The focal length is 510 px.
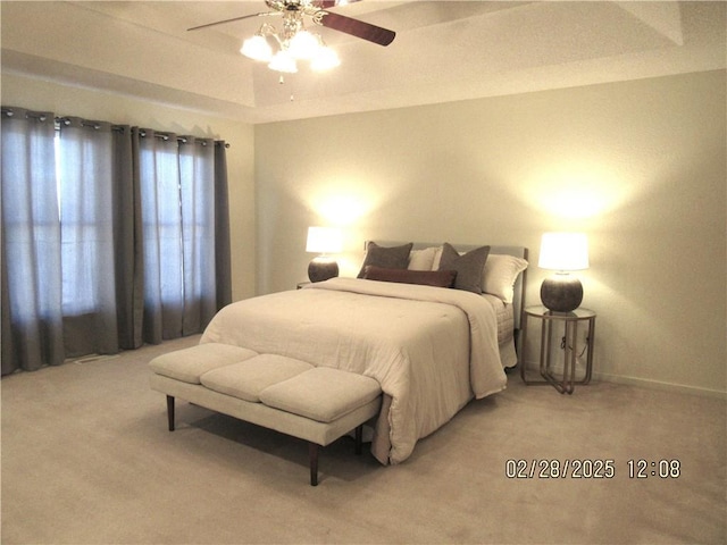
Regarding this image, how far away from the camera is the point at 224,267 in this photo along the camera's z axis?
557 centimetres

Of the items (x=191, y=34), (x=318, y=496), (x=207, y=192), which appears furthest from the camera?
(x=207, y=192)

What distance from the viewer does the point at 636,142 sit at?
376cm

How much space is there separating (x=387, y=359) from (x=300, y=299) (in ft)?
3.82

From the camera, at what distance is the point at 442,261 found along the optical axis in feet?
13.9

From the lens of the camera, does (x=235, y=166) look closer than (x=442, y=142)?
No

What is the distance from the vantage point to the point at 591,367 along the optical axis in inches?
154

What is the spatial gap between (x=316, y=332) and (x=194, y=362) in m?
0.72

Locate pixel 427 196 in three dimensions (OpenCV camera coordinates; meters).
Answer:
(0.60, -0.71, 4.79)

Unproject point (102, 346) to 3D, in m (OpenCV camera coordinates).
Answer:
(-2.30, 0.66, 4.49)

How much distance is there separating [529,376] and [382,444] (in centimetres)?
195

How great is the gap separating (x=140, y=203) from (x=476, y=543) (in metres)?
4.00

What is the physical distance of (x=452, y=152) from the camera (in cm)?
460

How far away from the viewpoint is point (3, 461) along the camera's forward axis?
8.52ft

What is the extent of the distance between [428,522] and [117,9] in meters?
3.73

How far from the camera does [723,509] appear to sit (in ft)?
7.34

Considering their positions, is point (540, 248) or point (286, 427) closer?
point (286, 427)

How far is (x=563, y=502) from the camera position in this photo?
230cm

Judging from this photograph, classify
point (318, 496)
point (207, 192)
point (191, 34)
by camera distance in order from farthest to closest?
point (207, 192)
point (191, 34)
point (318, 496)

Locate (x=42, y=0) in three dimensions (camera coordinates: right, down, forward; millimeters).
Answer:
(-2069, -1754, 3285)

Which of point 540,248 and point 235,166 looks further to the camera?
point 235,166

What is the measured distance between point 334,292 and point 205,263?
2.02m

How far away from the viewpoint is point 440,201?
4.72 metres
